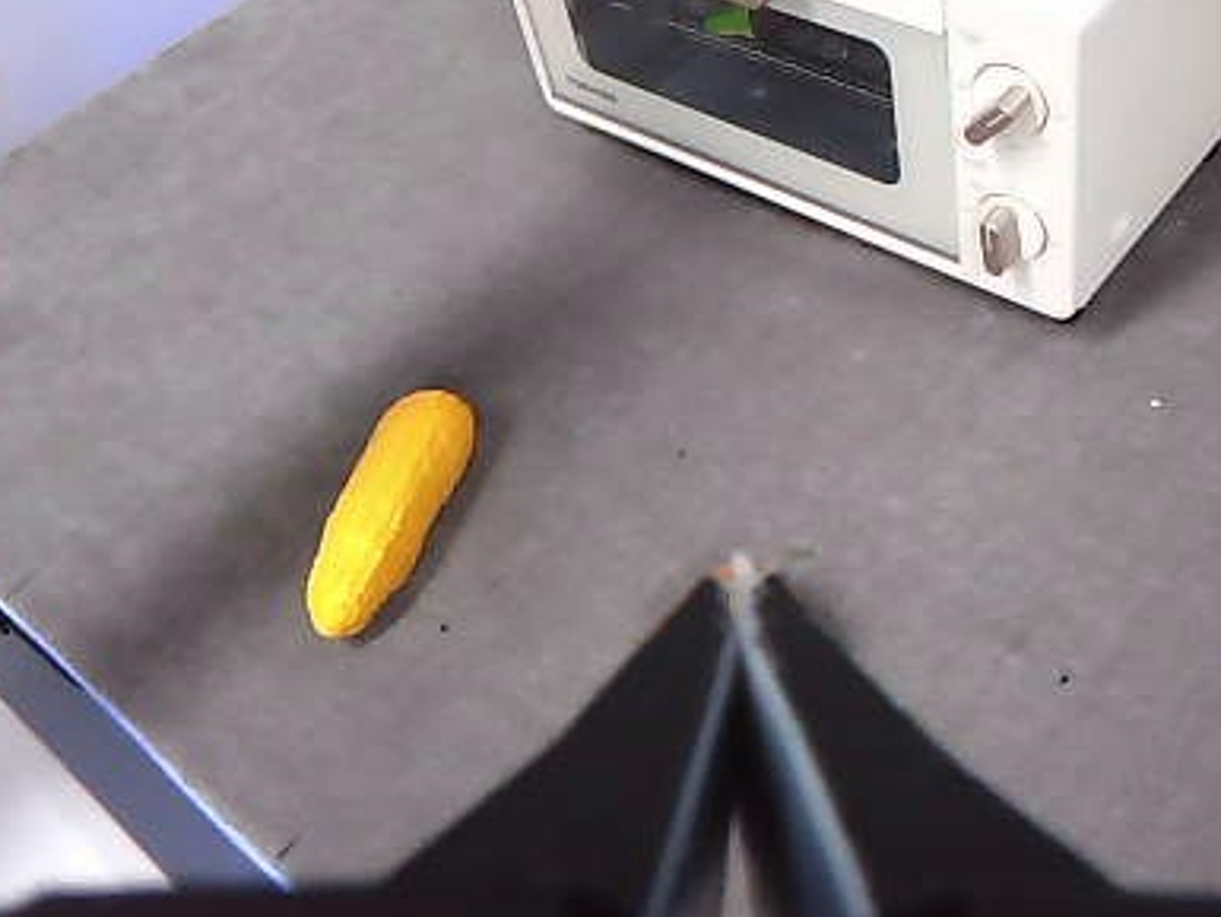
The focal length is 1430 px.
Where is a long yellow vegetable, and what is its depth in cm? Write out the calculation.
Pixel: (394, 506)
Edge pixels: (321, 637), (451, 390)
Size in pixels = √((451 − 321)² + (637 − 390)²) = 279 px
Physical size ≈ 13.2 cm
Distance = focal length × physical size / size in pixels = 1430 × 13.2 / 279 = 67.7 cm
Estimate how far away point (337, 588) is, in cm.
64.1
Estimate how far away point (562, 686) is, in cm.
62.9
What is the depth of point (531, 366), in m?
0.758
